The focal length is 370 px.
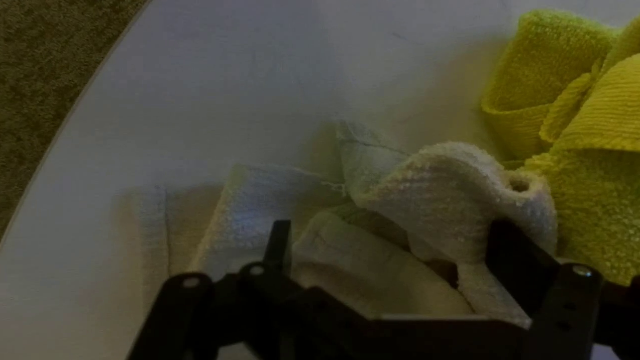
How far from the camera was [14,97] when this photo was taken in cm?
96.7

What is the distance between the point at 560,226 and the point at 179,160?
7.24 inches

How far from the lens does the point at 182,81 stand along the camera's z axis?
198mm

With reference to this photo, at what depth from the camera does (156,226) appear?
0.208 meters

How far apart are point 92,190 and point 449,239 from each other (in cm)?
19.0

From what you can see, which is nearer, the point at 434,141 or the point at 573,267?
the point at 573,267

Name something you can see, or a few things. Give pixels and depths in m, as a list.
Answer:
- rumpled whitish cloth (435,190): 0.147 m

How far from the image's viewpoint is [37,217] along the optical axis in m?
0.210

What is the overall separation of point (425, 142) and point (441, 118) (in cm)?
1.5

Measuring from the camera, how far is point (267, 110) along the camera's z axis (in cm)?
19.8

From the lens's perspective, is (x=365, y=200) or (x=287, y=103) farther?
(x=287, y=103)

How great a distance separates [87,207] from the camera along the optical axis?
0.208 m

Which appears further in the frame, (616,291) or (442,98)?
(442,98)

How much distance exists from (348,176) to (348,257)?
0.040 meters

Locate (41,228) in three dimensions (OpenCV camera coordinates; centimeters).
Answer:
(-15.9, 2.8, 21.1)

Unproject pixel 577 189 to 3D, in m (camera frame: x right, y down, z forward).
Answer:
(0.097, 0.004, 0.139)

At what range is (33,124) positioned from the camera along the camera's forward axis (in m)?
0.978

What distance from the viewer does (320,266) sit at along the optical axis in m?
0.187
